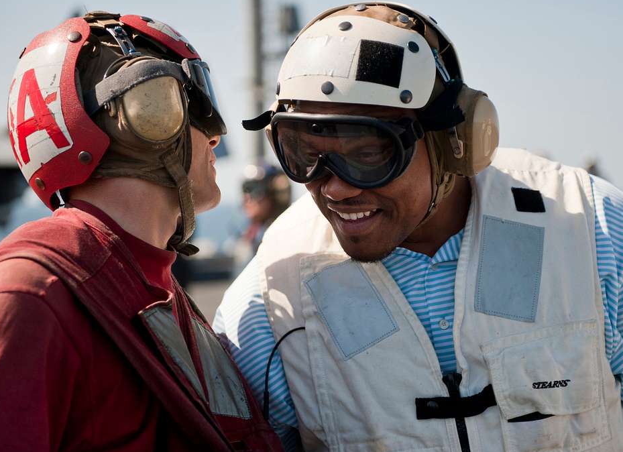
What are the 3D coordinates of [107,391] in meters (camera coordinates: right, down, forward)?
(-0.51, 0.42, 1.80)

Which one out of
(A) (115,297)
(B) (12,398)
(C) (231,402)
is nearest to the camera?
(B) (12,398)

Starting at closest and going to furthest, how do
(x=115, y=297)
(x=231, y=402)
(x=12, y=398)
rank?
(x=12, y=398) < (x=115, y=297) < (x=231, y=402)

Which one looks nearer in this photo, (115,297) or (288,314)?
(115,297)

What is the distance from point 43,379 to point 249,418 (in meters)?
0.88

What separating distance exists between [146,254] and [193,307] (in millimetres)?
472

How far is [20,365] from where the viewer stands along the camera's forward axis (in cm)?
159

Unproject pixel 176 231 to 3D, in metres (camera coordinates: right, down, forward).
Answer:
(-0.48, 0.02, 2.55)

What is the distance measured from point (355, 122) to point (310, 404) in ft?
3.22

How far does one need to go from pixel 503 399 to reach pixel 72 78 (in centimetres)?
172

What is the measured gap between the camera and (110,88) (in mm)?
2220

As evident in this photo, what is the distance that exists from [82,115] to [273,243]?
0.96m

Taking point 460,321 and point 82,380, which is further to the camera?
point 460,321

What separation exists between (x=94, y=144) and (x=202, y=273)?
1599 centimetres

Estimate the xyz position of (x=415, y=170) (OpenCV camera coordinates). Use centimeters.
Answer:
(36, -19, 250)

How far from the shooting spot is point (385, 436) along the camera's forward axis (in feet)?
7.84

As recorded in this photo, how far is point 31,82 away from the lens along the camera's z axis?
2.25m

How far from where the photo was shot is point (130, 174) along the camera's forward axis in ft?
7.38

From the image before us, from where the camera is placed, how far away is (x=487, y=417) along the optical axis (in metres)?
2.37

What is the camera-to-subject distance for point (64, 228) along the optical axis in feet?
6.41

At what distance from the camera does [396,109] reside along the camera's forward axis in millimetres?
2415

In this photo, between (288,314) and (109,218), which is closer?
(109,218)

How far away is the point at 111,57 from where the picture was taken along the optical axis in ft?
7.57
